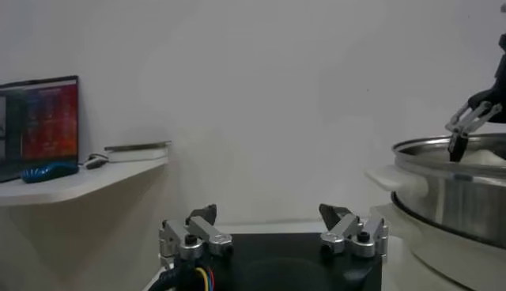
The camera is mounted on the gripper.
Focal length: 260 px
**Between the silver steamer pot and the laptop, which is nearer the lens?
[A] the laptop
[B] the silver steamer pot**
[B] the silver steamer pot

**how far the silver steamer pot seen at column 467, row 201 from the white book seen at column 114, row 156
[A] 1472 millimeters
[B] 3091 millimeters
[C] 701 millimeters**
[C] 701 millimeters

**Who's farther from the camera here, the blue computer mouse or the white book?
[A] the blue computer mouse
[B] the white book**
[B] the white book

